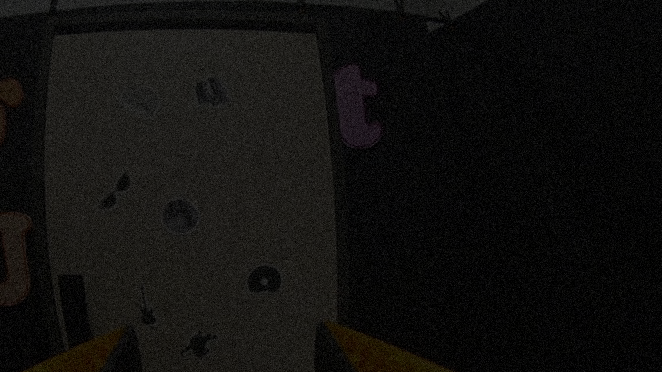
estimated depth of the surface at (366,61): 1.186 metres
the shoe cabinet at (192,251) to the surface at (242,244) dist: 0.058 metres
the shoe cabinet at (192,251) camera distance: 0.398 metres
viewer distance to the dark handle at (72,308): 0.317 metres
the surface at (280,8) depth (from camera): 1.107 metres
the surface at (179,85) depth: 0.404 metres
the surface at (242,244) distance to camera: 0.420 metres
